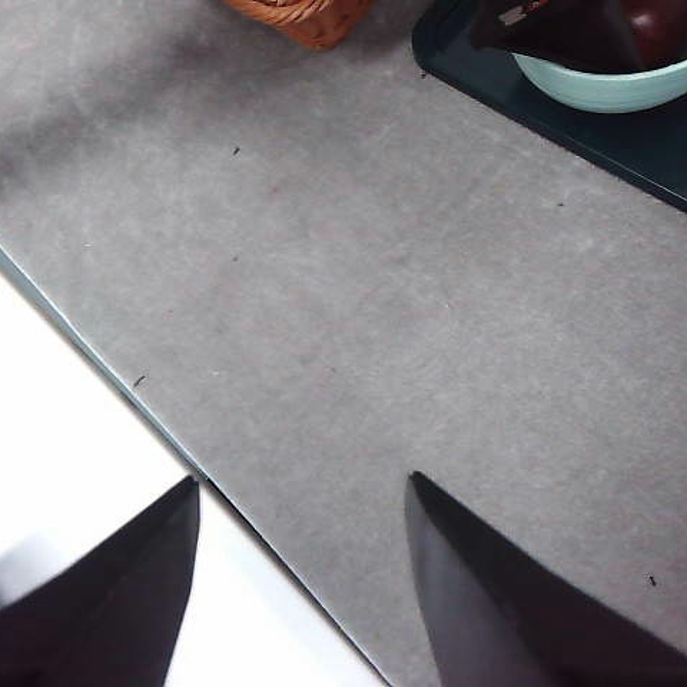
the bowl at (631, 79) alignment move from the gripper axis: 15 cm to the right, 8 cm up
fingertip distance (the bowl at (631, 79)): 26 cm
